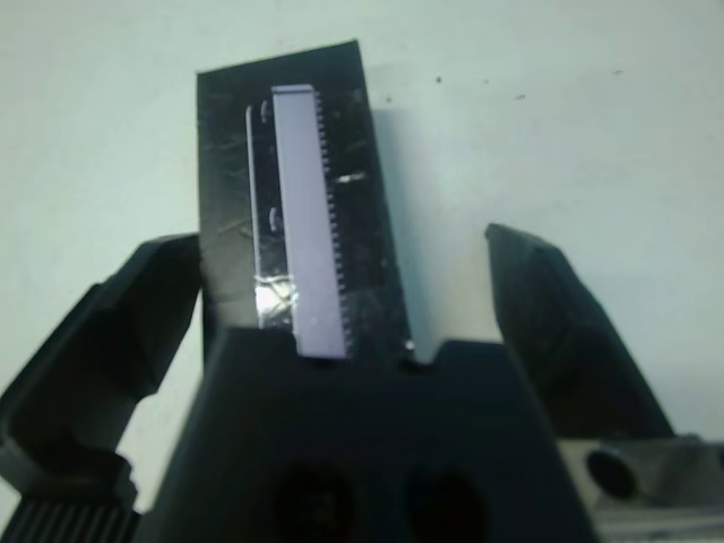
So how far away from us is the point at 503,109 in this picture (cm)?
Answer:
11.8 centimetres
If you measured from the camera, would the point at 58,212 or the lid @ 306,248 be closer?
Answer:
the lid @ 306,248
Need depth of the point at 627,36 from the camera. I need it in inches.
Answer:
4.6 inches
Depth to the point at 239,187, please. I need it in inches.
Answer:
4.1 inches
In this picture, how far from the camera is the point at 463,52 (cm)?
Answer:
12.5 centimetres
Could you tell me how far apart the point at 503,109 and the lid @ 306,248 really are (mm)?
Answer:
88 millimetres
